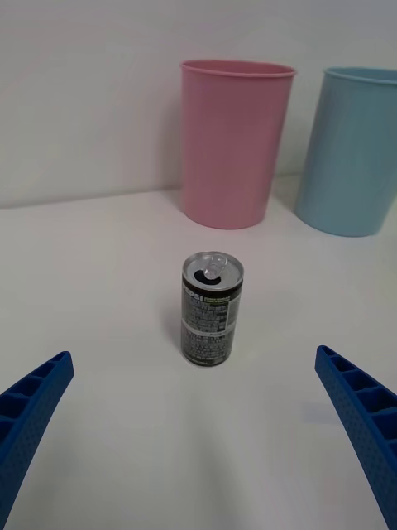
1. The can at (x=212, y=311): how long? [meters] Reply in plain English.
The physical length of the can at (x=212, y=311) comes to roughly 0.112 meters.
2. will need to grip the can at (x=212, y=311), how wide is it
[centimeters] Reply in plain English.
Width-wise, the can at (x=212, y=311) comes in at 5.0 centimeters.
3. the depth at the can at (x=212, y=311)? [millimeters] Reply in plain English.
The distance from the camera to the can at (x=212, y=311) is 270 millimeters.
